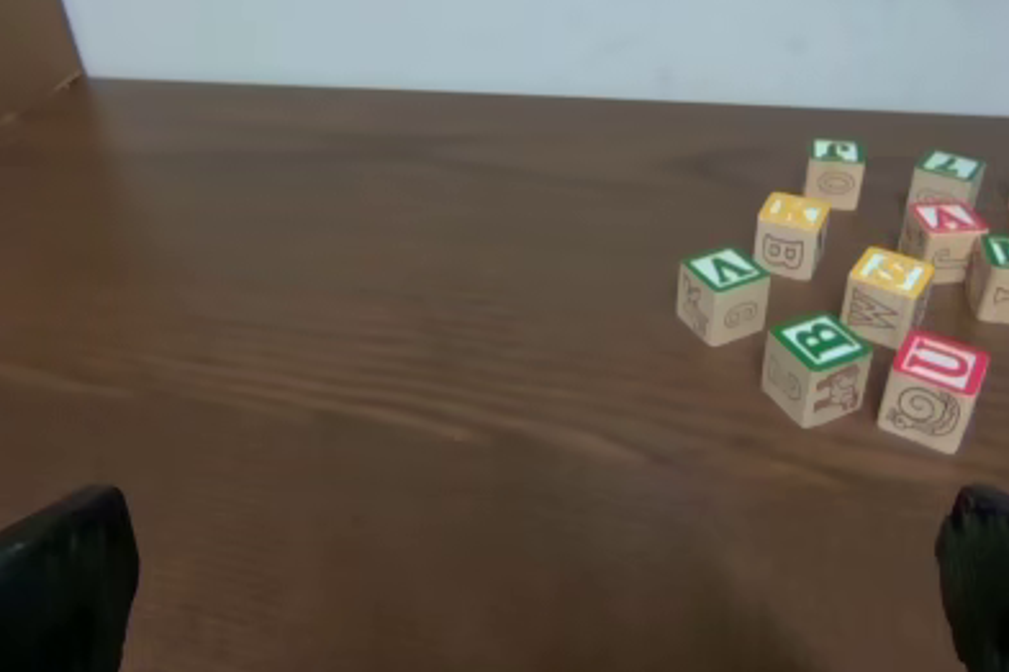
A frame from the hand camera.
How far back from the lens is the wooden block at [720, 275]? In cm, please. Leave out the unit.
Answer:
37.0
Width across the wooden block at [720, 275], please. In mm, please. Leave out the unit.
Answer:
38
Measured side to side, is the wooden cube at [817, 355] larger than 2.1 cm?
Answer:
Yes
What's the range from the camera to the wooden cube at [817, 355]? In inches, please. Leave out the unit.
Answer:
12.7
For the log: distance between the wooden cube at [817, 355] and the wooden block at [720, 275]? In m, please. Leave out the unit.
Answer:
0.062
